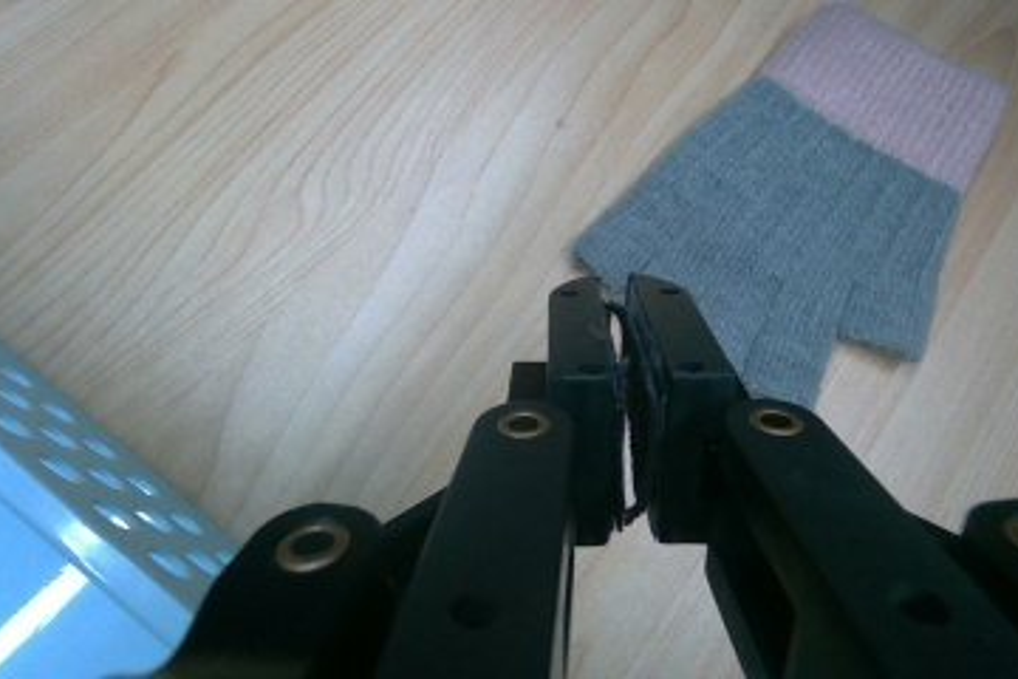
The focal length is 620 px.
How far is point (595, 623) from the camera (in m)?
0.174
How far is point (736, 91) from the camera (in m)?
0.235
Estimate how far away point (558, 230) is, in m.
0.210
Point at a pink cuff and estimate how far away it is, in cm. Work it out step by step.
Pixel: (889, 91)
Edge pixels: (791, 39), (987, 141)
Size in the image = sqrt((987 - 791)^2 + (141 - 39)^2) = 221 px
Real size: about 8.8 cm
Depth = focal length * real size / size in the image = 620 * 8.8 / 221 = 24.7 cm
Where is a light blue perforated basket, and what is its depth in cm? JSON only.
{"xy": [103, 555], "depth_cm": 9.4}
